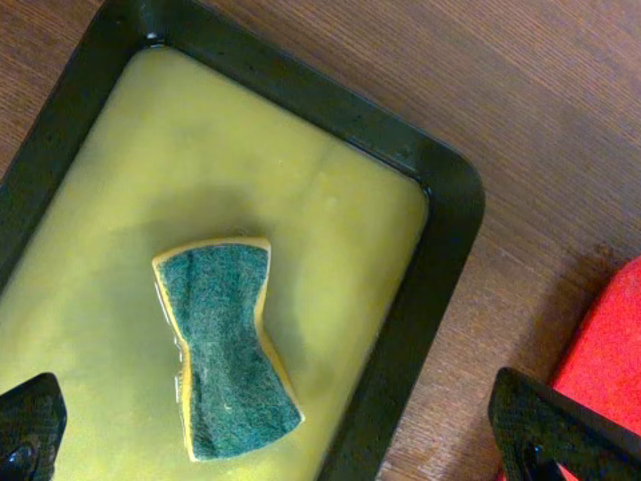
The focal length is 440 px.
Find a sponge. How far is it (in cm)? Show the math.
Location: (242, 413)
Edge pixels: (207, 241), (248, 451)
Apparent size = √((248 - 207)² + (451 - 241)²) = 214 px
Physical size ≈ 9.2 cm
Depth = focal length × physical size / apparent size = 440 × 9.2 / 214 = 18.9 cm
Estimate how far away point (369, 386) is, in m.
0.22
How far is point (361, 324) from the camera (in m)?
0.23
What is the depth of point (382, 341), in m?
0.22
